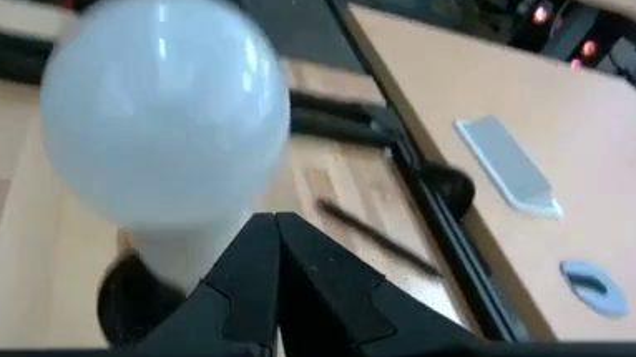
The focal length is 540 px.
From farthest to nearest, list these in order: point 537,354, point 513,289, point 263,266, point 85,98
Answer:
point 513,289, point 85,98, point 263,266, point 537,354

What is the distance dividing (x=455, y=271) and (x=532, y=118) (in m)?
0.469

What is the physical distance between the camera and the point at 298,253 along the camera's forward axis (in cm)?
8.6

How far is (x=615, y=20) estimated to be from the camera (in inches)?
112.02

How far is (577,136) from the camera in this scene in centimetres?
95.3

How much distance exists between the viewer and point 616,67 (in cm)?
343.8

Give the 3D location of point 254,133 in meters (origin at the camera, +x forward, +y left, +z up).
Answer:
(0.120, 0.014, 0.010)

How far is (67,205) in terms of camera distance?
16.76 inches

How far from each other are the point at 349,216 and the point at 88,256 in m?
0.259

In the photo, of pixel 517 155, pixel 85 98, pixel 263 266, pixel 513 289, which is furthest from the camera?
pixel 517 155

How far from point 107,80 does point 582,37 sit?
2.898m

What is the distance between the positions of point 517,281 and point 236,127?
0.539 meters

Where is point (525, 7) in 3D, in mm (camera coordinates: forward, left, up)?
(3707, -1341, 1127)

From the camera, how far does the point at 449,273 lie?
0.563m

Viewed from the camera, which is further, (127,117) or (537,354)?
(127,117)

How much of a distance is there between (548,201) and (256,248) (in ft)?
2.278

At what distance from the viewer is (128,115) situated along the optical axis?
0.350 ft

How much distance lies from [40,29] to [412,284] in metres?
0.497

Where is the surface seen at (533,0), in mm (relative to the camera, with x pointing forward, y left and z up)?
(3590, -1350, 1133)

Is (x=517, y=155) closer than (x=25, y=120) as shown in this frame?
No

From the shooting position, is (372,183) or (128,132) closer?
(128,132)

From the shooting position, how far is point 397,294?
0.074 m

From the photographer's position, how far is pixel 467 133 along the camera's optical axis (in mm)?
794
